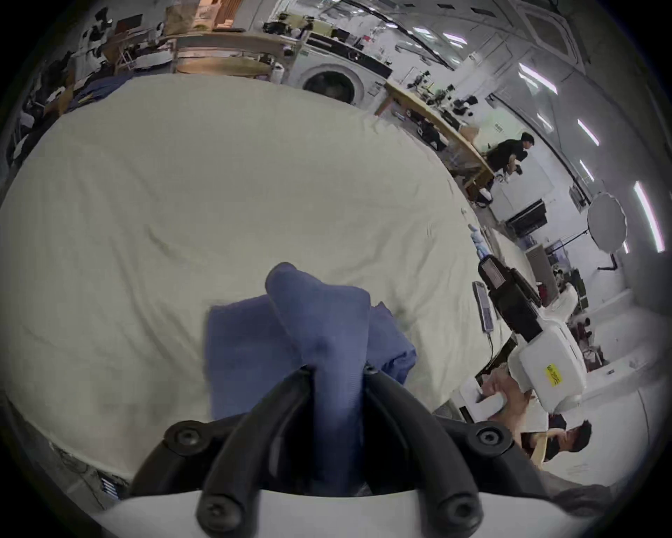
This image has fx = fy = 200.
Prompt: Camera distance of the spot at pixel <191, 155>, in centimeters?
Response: 25.5 cm

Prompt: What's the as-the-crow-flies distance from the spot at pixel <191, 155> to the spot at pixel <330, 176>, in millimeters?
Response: 281 mm

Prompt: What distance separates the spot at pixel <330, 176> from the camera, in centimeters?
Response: 39.3 cm

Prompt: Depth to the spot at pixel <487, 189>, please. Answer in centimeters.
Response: 303.2 cm

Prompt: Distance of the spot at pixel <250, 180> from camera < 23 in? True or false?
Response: true

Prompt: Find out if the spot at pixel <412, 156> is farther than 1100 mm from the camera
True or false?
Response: false

